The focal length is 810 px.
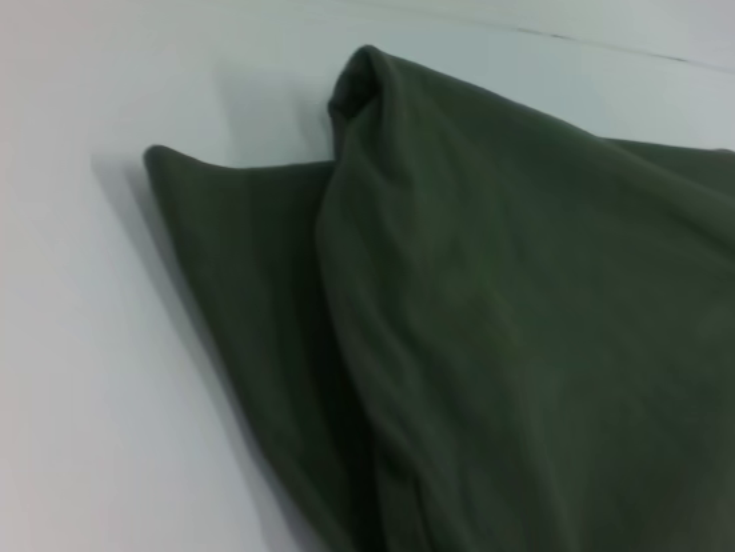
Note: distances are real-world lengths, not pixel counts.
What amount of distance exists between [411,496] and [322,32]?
0.732ft

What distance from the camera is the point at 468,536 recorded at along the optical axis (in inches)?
9.13

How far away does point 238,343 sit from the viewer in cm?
24.2

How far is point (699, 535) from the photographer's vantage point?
28.0 cm

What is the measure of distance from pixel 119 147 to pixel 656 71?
1.204 ft

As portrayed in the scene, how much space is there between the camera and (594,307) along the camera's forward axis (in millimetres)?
332

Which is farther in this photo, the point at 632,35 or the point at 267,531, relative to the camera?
the point at 632,35

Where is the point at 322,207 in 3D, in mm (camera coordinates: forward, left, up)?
(288, 16, 25)

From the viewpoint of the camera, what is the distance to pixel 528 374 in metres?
0.285

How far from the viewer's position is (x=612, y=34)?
0.520 m

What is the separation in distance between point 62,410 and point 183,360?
37mm

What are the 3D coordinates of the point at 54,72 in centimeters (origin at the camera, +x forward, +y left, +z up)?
(27.9, 10.8, 7.0)

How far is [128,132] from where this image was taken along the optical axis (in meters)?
0.278

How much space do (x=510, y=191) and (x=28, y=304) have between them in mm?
204

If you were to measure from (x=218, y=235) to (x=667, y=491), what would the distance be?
0.176 meters

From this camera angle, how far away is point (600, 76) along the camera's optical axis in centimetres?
47.3

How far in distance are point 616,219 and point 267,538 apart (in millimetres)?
229

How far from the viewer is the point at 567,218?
0.358 meters

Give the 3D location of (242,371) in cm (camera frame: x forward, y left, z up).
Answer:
(23.7, 3.7, -2.8)

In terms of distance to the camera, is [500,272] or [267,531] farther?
[500,272]

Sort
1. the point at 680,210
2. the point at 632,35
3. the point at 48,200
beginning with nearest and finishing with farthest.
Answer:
the point at 48,200
the point at 680,210
the point at 632,35

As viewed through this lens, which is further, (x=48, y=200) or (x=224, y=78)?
(x=224, y=78)

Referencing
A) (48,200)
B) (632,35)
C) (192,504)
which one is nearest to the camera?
(192,504)
